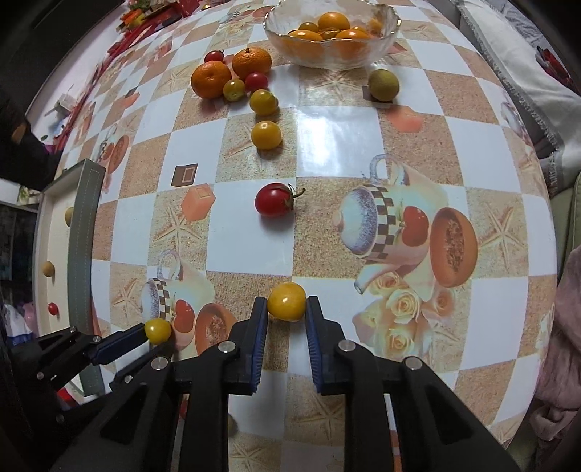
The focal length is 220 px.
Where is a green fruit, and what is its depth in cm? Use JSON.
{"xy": [384, 84], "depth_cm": 12.0}
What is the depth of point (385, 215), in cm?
13.0
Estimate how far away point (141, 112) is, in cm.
19.8
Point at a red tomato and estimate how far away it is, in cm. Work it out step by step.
Location: (275, 199)
Endpoints: (256, 195), (293, 204)
Span in the image = sqrt((293 - 256)^2 + (204 - 195)^2) = 38 px
True span ≈ 2.3 cm
Distance = focal length * true span / span in the image = 220 * 2.3 / 38 = 13.3 cm
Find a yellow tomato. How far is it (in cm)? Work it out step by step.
Location: (287, 298)
Endpoints: (267, 301), (305, 301)
Span in the image = 305 - 267 = 38 px
True span ≈ 2.0 cm
Distance = focal length * true span / span in the image = 220 * 2.0 / 38 = 11.6 cm
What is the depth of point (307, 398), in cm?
12.6
